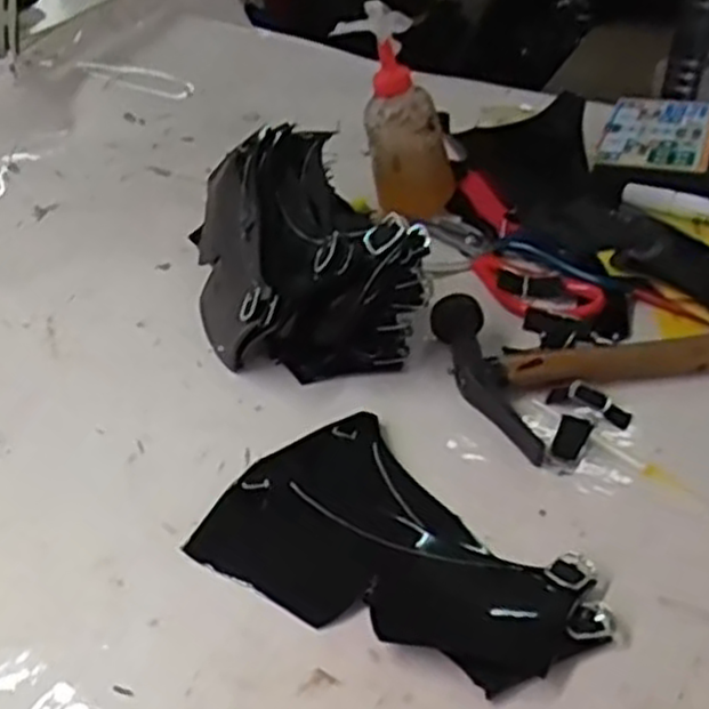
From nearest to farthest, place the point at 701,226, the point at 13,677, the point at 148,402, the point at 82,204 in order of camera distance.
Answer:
1. the point at 13,677
2. the point at 148,402
3. the point at 701,226
4. the point at 82,204

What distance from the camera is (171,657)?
1.286 feet

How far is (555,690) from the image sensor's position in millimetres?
381

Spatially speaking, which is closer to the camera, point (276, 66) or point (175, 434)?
point (175, 434)

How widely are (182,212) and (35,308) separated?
6.38 inches

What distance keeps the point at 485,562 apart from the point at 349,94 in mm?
608

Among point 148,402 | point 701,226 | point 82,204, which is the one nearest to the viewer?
point 148,402

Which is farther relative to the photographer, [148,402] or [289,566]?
[148,402]

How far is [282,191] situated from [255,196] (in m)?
0.021

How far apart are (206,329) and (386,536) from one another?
213 millimetres

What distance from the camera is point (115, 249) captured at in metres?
0.685

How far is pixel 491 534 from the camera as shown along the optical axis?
455 mm

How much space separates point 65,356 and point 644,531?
1.243 ft

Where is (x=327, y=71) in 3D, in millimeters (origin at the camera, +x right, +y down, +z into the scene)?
(-30, -307, 933)

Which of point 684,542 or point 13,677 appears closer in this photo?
point 13,677

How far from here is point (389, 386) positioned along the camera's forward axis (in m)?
0.549

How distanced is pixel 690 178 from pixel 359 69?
0.398 m

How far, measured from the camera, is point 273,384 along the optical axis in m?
0.549

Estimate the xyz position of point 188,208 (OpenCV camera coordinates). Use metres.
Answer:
(-0.141, -0.124, 0.724)

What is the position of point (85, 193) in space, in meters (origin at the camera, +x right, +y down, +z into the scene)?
(-0.243, -0.145, 0.761)

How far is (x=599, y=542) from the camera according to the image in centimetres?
45.1

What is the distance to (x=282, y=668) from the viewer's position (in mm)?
389

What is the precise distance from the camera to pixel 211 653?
1.293ft
